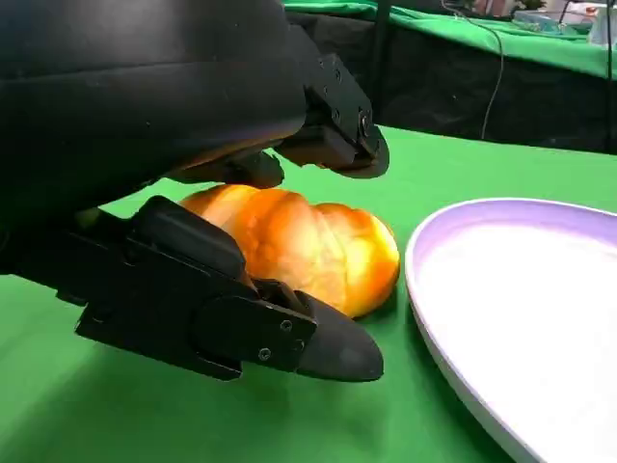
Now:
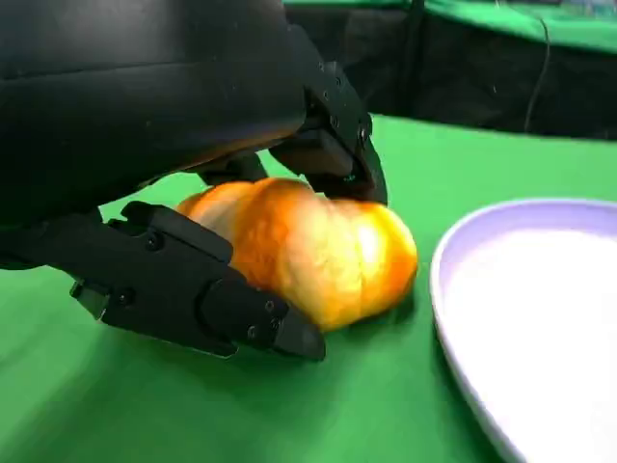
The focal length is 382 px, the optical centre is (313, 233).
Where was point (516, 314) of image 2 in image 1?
[482, 295]
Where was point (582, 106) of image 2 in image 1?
[533, 115]
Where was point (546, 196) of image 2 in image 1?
[504, 194]
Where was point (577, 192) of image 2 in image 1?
[531, 191]
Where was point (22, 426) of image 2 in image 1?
[31, 407]
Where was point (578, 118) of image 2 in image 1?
[529, 125]
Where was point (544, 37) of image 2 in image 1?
[498, 49]
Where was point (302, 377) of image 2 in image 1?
hidden
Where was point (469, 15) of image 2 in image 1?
[430, 27]
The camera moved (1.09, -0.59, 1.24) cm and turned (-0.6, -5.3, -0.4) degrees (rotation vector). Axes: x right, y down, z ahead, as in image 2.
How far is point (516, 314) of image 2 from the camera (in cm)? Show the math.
In image 1: (482, 295)
Lens distortion: small
Corrected for the turn = (482, 295) rotated by (0.6, 5.3, 0.4) degrees = (525, 295)
Parallax in y = 295 − 314 = -19 px
Pixels from centre = 295 − 233 = 62 px
Depth = (focal length × move down − pixels from centre × move ahead) / parallax = (382 × (-0.59) − 62 × 1.24) / (-19) = (-225.38 − 76.88) / (-19) = -302.26 / (-19) = 15.9 cm
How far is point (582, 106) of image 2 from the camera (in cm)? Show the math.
In image 1: (533, 115)
Lens distortion: small
Corrected for the turn = (533, 115) rotated by (0.6, 5.3, 0.4) degrees = (585, 105)
Parallax in x = 585 − 582 = 3 px, too small to triangulate
Depth ≈ 66.1 cm
